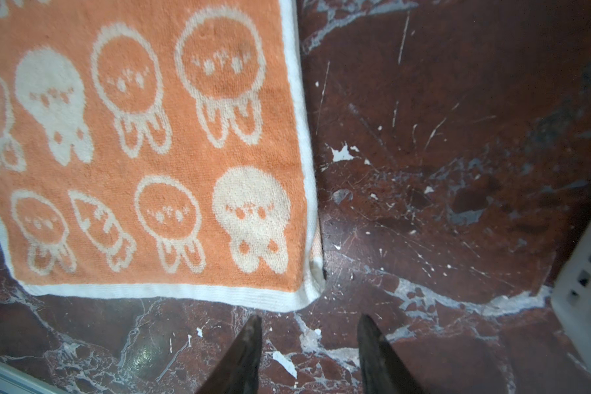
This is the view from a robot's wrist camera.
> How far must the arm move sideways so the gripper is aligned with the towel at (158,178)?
Left by 0.096 metres
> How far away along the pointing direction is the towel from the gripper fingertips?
0.075 metres
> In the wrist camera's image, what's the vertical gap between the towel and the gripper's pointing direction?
Up by 0.033 metres
